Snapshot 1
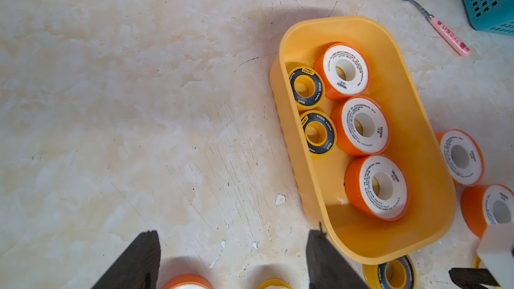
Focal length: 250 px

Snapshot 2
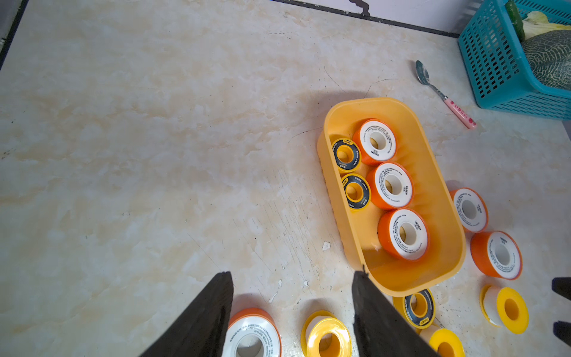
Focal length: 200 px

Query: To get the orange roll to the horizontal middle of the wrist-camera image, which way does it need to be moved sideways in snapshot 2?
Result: left
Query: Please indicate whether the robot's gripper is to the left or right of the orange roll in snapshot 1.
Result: left
